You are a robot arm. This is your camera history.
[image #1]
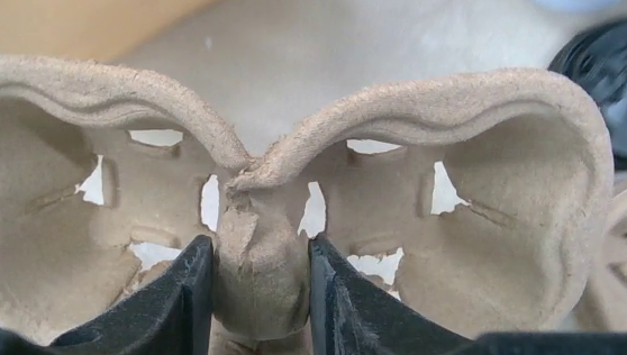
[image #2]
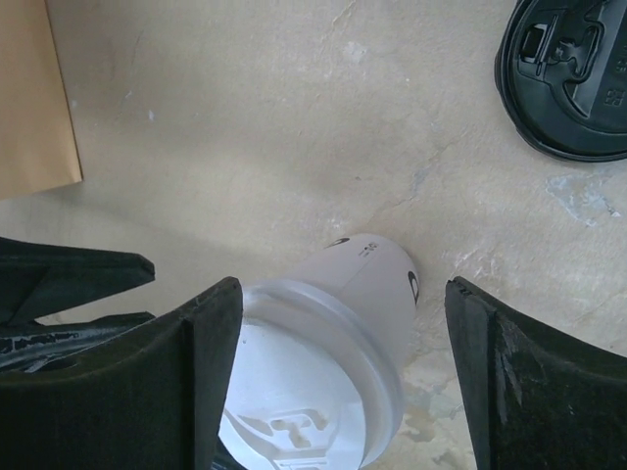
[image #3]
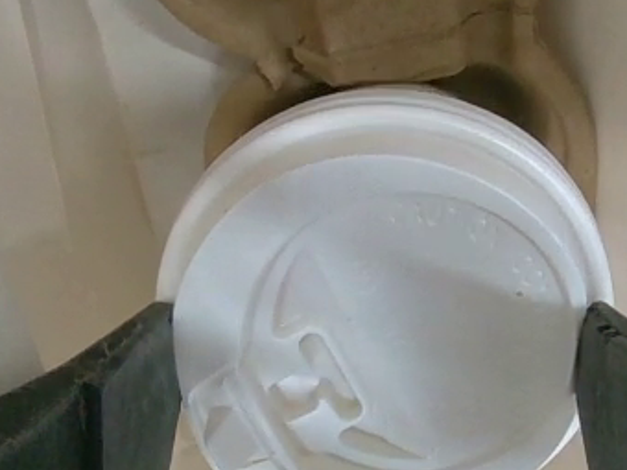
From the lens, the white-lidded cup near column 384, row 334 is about 149 mm away.
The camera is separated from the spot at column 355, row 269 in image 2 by 197 mm.
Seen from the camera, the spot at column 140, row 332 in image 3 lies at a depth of 128 mm.
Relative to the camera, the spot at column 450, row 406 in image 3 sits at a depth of 152 mm.
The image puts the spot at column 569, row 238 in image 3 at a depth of 140 mm.
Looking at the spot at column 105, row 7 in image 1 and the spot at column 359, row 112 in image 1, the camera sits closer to the spot at column 359, row 112 in image 1.
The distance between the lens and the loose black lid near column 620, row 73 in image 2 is 164 mm.
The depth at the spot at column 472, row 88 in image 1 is 119 mm.
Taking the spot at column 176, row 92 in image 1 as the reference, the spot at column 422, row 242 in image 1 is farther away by 58 mm.
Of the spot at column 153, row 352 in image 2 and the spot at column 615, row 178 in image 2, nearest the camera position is the spot at column 153, row 352 in image 2.
